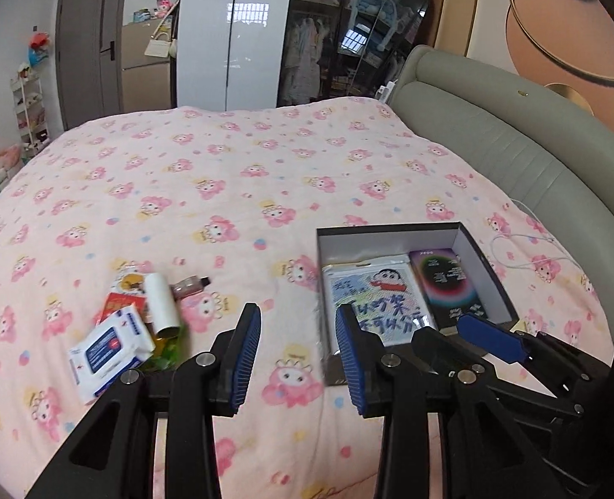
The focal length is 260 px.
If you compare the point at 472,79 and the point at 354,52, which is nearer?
the point at 472,79

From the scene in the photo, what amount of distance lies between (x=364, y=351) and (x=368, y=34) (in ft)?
7.338

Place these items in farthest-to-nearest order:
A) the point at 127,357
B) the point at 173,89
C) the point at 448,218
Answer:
the point at 173,89 → the point at 448,218 → the point at 127,357

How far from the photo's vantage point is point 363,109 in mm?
1058

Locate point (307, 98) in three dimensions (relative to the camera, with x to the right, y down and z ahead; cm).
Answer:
(1.1, -118.2, 178.4)

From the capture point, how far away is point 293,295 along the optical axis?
45.0cm

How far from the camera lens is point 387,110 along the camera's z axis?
110.0 centimetres

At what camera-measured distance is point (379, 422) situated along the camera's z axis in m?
0.304

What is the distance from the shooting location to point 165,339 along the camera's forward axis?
0.319 meters

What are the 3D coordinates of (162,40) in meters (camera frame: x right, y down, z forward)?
(-1.020, -1.509, 1.182)

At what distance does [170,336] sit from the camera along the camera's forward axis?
0.324 metres

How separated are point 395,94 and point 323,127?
55.9cm

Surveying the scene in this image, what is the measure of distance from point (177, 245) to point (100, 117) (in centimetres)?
256.1

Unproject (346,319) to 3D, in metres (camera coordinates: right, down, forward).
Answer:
(0.016, 0.029, 0.103)

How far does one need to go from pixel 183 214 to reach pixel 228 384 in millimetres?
555

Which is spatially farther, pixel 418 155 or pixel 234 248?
pixel 418 155

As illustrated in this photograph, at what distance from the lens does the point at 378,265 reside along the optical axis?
478 millimetres

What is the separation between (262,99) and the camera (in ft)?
5.582

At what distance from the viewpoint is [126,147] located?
2.417 ft

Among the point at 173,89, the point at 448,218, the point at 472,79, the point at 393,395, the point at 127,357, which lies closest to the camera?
the point at 393,395

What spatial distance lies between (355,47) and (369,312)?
2032 millimetres

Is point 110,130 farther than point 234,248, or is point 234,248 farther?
point 110,130

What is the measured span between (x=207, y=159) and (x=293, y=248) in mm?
439
